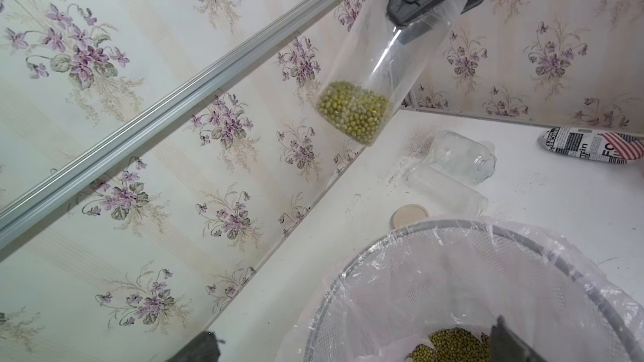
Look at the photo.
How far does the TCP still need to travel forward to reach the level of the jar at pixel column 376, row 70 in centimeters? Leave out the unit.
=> 16.3
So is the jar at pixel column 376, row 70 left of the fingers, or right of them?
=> right
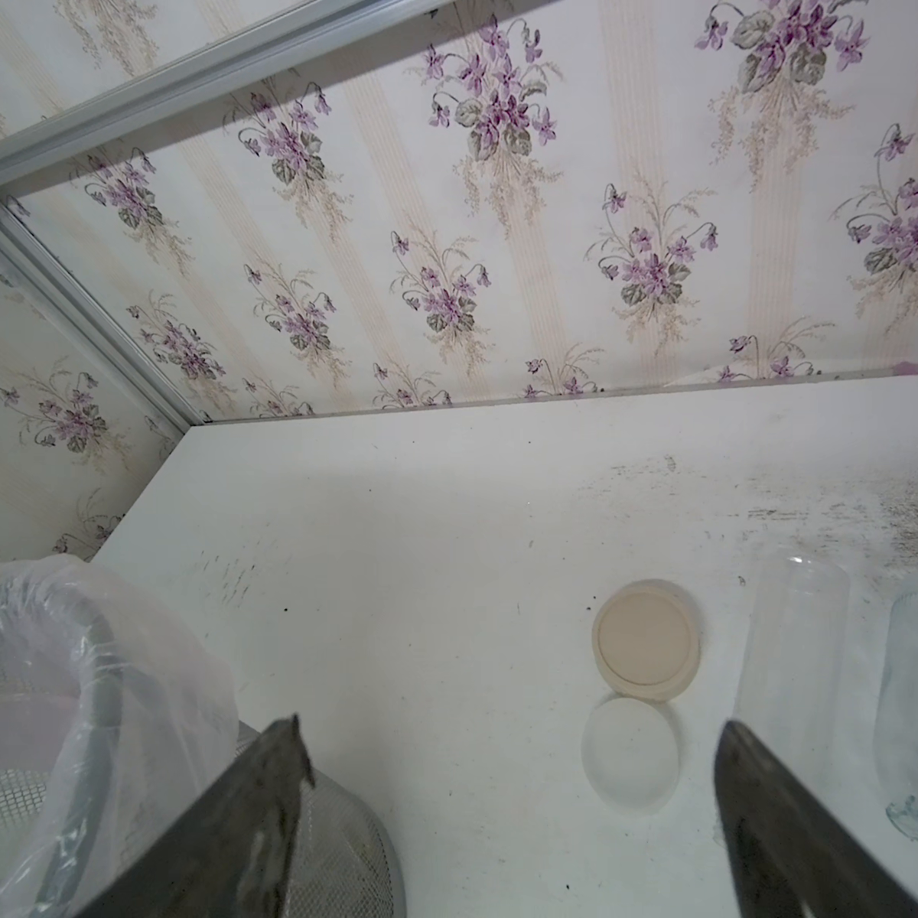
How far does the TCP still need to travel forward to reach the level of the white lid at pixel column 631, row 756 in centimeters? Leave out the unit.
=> 17.4
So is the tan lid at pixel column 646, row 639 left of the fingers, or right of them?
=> right
